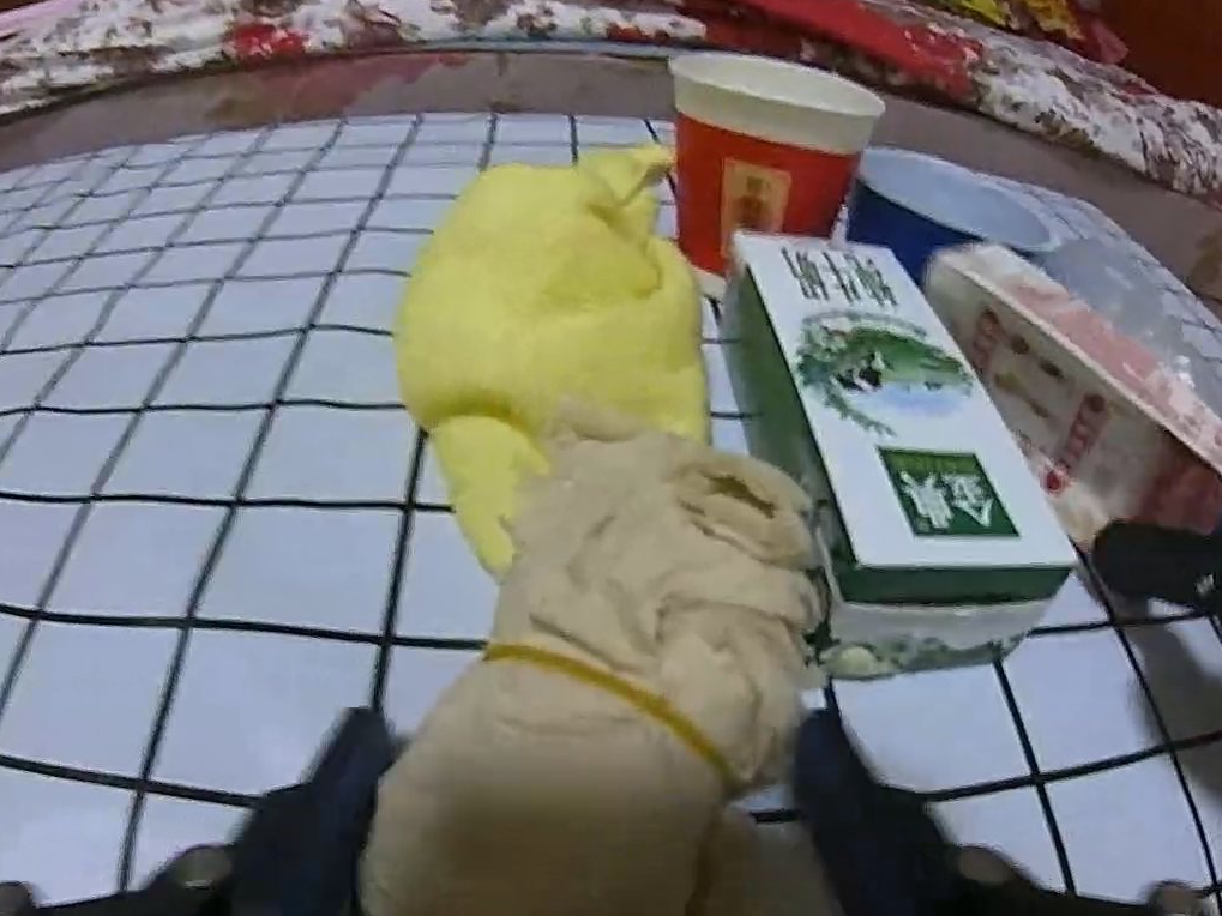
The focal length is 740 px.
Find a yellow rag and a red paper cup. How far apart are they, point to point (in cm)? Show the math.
Yellow rag: pixel (545, 291), depth ~ 17.4 cm
Red paper cup: pixel (771, 139), depth ~ 19.7 cm
Offset in the image plane ~ 9.0 cm
Depth offset = 19.7 - 17.4 = 2.3 cm
Straight-line distance = sqrt(offset in the image plane**2 + depth offset**2) = sqrt(9.0**2 + 2.3**2) = 9.3 cm
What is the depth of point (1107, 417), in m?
0.155
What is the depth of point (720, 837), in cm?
10.3
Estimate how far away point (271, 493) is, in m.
0.172
